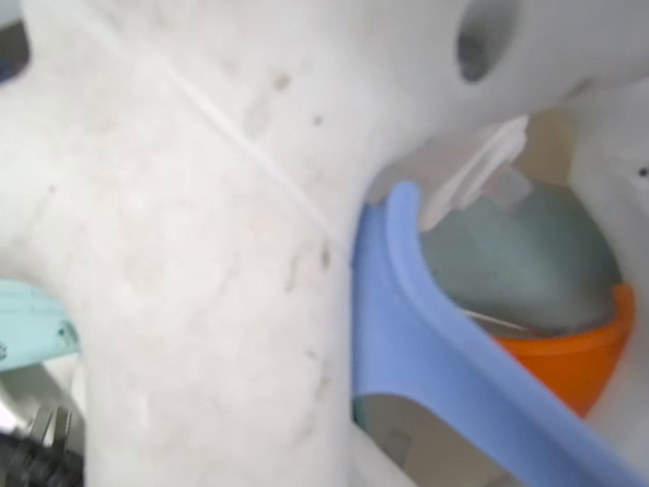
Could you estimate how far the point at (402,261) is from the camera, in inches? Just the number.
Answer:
2.7
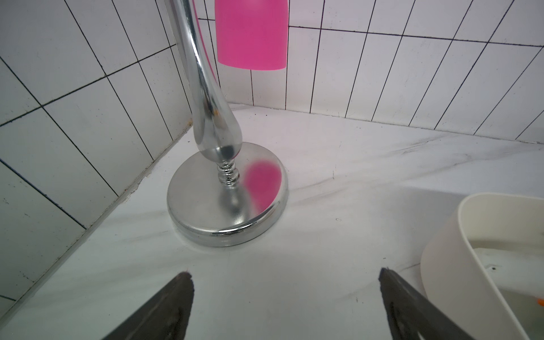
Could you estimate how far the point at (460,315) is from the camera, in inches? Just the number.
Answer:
5.3
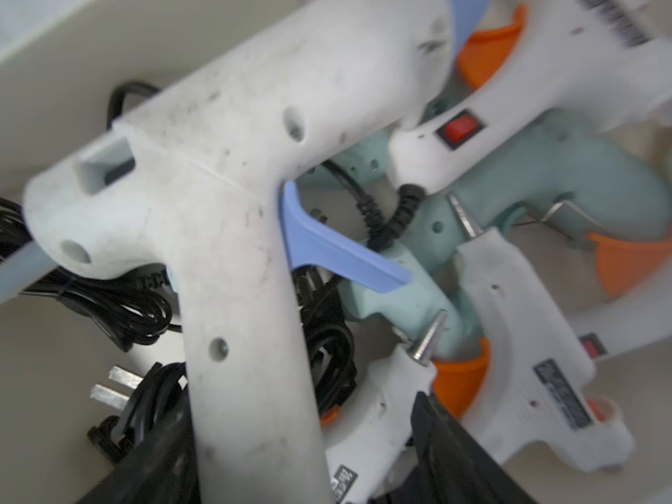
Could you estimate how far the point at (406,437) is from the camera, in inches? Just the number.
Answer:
5.1
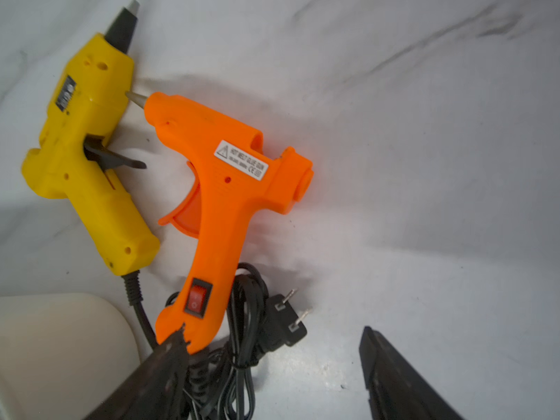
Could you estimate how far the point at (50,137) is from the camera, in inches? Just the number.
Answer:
5.7
